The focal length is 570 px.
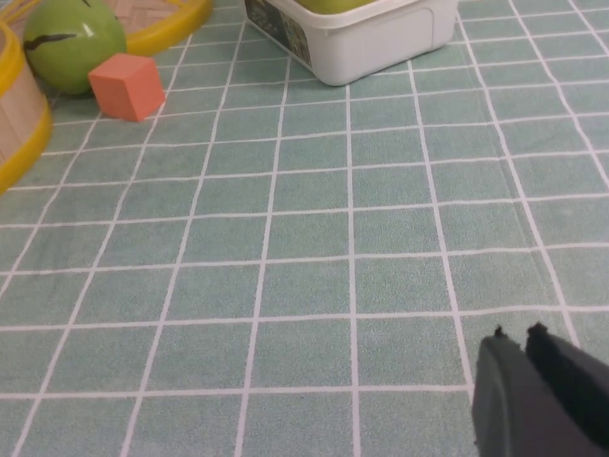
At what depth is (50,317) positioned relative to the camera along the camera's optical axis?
0.966 ft

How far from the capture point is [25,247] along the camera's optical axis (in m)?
0.339

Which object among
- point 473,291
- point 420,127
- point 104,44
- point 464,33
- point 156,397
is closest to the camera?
point 156,397

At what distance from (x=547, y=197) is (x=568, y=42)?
19.0 centimetres

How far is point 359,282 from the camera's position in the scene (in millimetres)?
288

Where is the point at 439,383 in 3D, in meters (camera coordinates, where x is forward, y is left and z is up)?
(0.242, -0.056, -0.065)

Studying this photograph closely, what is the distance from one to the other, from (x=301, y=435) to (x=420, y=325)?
0.075 m

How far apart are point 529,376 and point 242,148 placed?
1.046ft

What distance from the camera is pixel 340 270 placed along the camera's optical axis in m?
0.296

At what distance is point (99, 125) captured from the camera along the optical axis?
0.438 m

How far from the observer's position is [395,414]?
23.3 cm

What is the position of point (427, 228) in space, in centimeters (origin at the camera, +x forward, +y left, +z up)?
(31.2, -6.6, 0.0)

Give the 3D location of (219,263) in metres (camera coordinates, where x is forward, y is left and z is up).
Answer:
(0.310, 0.046, -0.019)

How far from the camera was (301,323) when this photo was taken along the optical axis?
273mm

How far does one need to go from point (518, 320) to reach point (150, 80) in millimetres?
313

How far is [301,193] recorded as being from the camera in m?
0.347

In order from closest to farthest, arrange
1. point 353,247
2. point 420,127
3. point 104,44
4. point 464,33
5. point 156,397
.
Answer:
point 156,397, point 353,247, point 420,127, point 104,44, point 464,33

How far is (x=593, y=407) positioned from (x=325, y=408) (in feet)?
0.534

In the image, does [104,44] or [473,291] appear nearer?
[473,291]

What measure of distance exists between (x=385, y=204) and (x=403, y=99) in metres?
0.116

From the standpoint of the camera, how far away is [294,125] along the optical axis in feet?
1.326

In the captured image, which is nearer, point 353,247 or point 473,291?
point 473,291

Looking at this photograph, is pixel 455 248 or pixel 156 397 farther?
pixel 455 248
